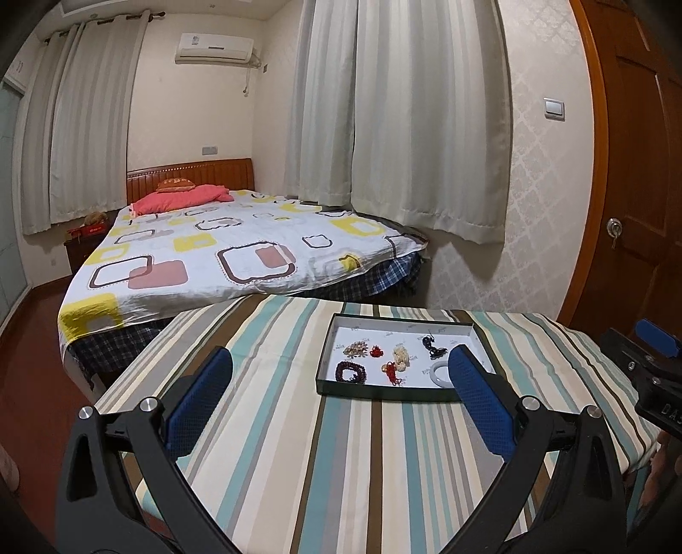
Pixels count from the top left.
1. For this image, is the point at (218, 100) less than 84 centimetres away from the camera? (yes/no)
No
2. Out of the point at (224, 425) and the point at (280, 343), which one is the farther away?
point at (280, 343)
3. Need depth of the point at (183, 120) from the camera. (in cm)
196
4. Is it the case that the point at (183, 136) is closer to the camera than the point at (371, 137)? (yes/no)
No
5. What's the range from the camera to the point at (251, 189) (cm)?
267
